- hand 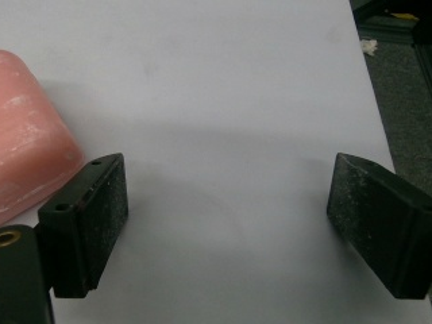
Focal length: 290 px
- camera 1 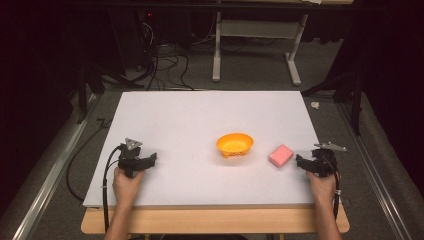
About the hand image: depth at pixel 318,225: 10.7 cm
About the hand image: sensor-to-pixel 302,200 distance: 11.1 cm
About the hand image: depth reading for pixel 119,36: 14.3 cm
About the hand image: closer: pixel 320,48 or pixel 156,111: Pixel 156,111
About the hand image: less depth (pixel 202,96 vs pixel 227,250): Pixel 227,250
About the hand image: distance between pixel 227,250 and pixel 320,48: 10.9 cm
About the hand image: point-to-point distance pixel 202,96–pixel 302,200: 6.1 cm
